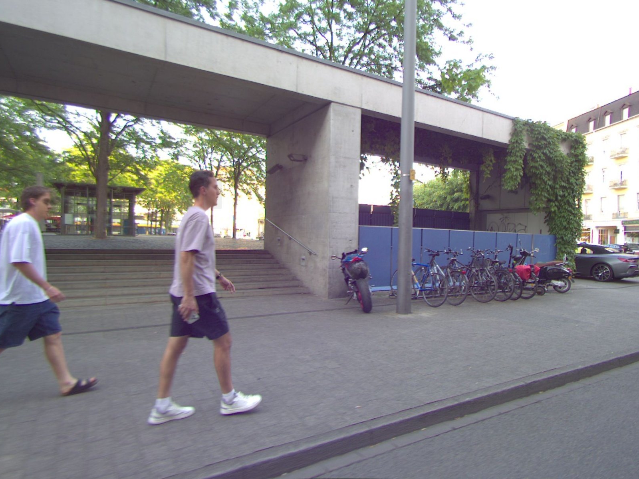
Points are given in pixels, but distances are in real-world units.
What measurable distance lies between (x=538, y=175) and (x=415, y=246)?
558 centimetres

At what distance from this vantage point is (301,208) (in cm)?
964

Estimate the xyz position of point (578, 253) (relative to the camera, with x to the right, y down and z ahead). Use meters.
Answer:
(10.26, 0.53, 14.97)

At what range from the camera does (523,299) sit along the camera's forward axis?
28.5ft

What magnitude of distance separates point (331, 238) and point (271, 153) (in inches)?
154

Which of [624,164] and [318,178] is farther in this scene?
[624,164]

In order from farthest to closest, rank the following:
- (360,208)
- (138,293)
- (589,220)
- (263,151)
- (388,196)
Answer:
(589,220) > (360,208) > (263,151) > (388,196) > (138,293)

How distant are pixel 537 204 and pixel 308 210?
8.19m

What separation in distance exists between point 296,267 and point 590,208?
60.0 meters

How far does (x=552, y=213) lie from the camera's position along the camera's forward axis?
13.0 m

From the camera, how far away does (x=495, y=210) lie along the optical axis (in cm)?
1559

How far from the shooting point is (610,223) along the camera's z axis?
176ft

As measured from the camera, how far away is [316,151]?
9.09 meters

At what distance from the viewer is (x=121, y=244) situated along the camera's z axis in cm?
1095

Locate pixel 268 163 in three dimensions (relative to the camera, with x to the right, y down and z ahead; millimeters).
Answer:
(-1399, -2025, 11094)

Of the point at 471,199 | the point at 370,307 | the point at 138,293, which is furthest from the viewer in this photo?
the point at 471,199

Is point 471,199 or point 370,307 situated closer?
point 370,307

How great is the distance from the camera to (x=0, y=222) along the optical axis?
319 centimetres

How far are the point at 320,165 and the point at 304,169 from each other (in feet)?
2.48

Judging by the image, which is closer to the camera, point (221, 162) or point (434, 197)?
point (434, 197)

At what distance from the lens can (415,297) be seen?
8477 mm

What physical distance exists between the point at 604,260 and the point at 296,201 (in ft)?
40.0

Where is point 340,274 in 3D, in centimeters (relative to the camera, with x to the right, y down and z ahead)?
(47, 76, 880)
